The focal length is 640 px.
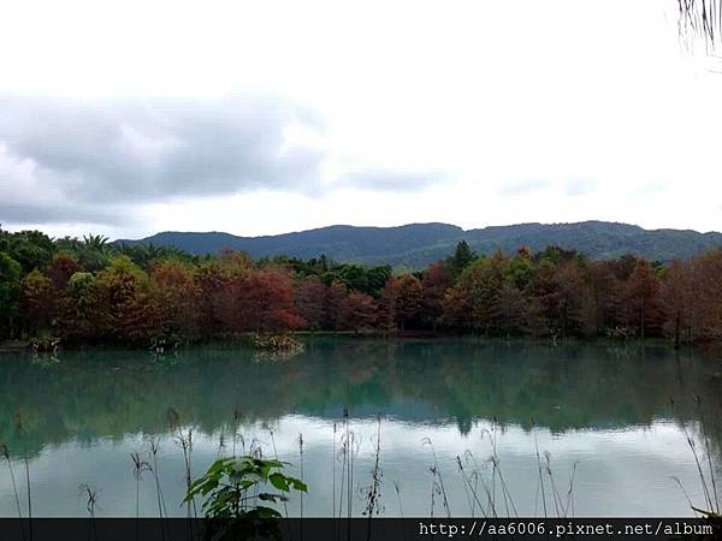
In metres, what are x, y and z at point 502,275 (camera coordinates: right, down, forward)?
(8.23, 0.32, 37.28)

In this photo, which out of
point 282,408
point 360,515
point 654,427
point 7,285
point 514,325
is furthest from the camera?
point 514,325

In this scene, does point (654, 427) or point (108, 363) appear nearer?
point (654, 427)

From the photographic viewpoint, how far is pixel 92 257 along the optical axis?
125 ft

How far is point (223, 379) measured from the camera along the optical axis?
1941cm

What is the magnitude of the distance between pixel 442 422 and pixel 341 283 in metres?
28.2

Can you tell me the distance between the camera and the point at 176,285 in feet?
99.7

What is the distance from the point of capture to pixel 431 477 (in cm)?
782

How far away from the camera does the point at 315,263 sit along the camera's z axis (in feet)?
160

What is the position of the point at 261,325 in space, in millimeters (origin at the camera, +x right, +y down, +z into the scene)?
(-4812, 2654, 31031)

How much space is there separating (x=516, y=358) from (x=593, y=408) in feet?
36.5

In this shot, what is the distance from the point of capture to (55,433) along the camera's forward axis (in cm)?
1195

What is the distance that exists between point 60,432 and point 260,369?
10.3 meters

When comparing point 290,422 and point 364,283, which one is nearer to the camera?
point 290,422

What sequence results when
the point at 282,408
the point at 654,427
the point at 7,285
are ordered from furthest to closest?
the point at 7,285, the point at 282,408, the point at 654,427

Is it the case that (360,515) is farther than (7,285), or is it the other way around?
(7,285)

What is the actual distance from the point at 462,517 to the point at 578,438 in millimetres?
5480

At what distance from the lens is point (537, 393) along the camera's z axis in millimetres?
16484

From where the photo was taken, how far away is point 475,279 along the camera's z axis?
123 feet

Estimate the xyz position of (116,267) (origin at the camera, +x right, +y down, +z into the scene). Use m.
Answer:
(-11.27, -0.14, 29.47)

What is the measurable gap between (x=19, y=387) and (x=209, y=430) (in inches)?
367

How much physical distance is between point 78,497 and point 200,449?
2736 millimetres

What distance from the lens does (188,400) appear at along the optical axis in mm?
15477
